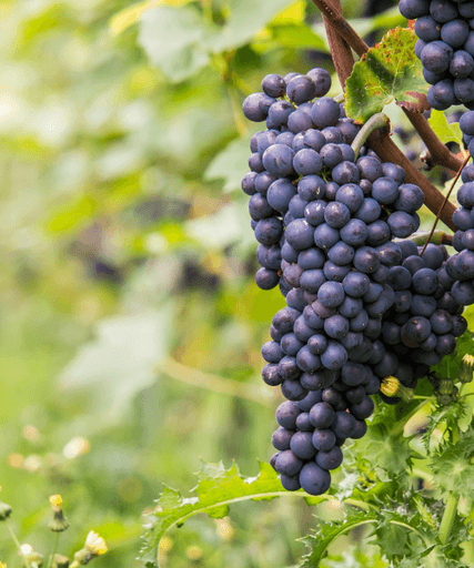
(1) please estimate depth for the leaf stalk at (369, 131)
I need it in millimeters. A rough figure will do. Digits only.
Solution: 415
(2) Measure longest side of the grape bunch at (322, 269). I need it in millimeters. A rough figure will do. Digits only.
Solution: 191
(3) Give me a length estimate for the grape stem at (444, 203). I need it in millimeters. A rough figure will do. Digits only.
Solution: 54
(4) need width of the leaf stalk at (369, 131)
I need it in millimeters. A rough figure will do. Digits only.
Solution: 5
